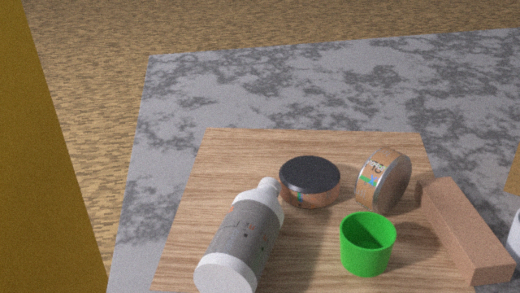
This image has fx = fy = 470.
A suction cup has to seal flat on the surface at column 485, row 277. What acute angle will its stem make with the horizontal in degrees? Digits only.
0
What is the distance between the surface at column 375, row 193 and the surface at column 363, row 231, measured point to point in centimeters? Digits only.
4.9
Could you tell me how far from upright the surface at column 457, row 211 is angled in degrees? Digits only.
90
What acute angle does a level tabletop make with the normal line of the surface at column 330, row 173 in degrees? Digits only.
90
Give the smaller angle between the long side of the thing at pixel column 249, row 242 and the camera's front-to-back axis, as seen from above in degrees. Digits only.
19
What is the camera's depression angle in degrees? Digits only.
34
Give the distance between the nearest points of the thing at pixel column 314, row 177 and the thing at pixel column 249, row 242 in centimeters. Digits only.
0.9
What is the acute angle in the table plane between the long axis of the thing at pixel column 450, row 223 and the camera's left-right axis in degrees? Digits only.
83
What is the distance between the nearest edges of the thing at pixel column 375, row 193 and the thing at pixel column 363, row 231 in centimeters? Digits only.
2.7
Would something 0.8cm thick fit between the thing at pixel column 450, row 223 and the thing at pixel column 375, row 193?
Yes
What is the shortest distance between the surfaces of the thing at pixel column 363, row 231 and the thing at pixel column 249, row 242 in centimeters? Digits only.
7.0
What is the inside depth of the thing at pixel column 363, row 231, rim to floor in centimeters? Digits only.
4.2
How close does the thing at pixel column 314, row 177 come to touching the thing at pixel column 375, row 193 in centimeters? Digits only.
2.9
